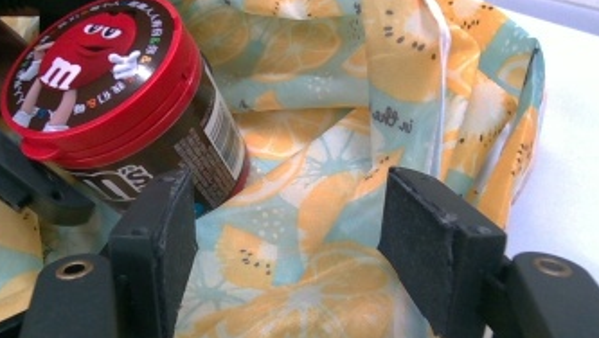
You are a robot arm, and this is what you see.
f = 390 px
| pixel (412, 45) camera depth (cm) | 12 |
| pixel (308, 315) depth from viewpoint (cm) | 12 |
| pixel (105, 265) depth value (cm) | 7 |
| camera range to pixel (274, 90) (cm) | 18 |
